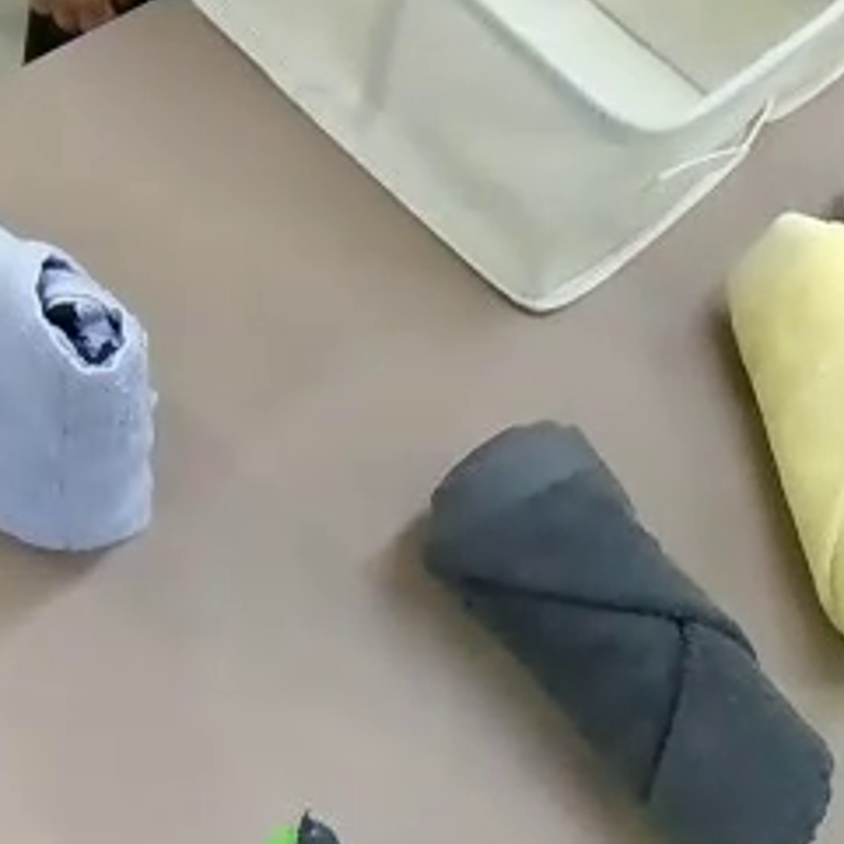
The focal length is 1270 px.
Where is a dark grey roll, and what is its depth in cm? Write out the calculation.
Location: (618, 632)
Endpoints: (561, 711), (703, 597)
Span in the image = √((703 − 561)² + (711 − 597)²) = 182 px
Real span ≈ 7.4 cm
Distance = focal length × real span / span in the image = 1270 × 7.4 / 182 = 51.6 cm
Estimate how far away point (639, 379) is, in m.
0.640
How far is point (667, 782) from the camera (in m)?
0.493
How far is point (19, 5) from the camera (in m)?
1.625
